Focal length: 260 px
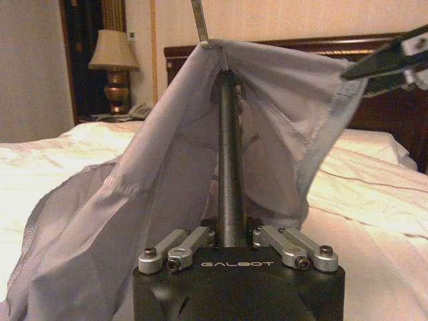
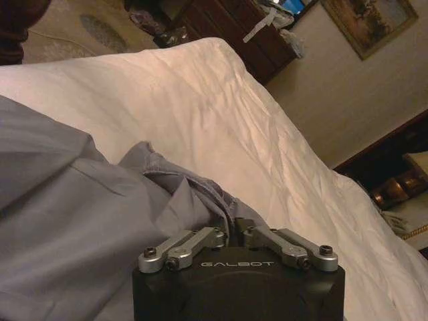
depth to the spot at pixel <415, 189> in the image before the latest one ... 0.72 m
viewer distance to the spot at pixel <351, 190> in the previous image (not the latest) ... 0.76 m
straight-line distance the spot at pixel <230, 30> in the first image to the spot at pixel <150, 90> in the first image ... 1.01 m
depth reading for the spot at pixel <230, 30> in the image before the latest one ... 1.96 m
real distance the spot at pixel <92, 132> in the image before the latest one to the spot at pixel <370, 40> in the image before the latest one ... 1.62 m
